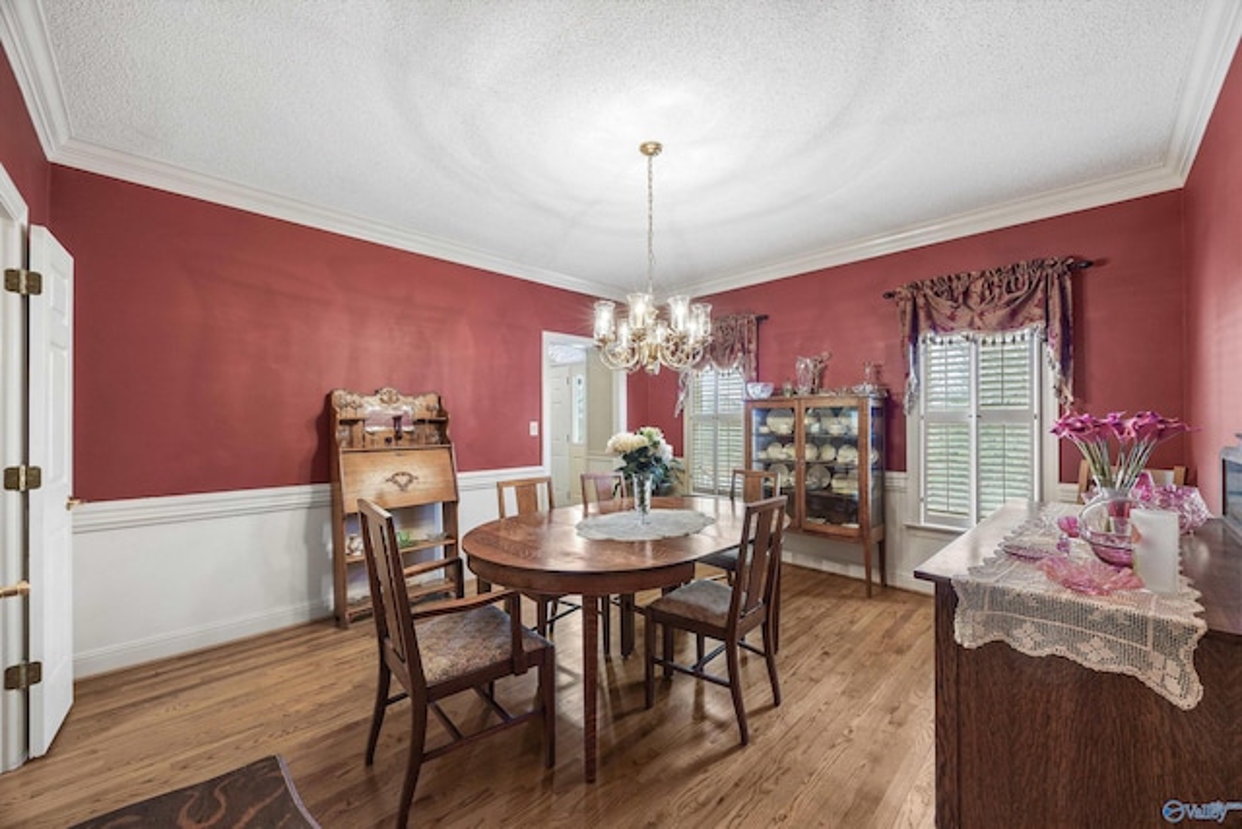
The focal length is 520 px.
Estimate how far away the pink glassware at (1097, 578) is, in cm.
134.3
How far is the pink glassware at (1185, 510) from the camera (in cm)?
182.1
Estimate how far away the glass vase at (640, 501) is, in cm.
274.2
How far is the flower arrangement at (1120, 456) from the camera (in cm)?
149.5
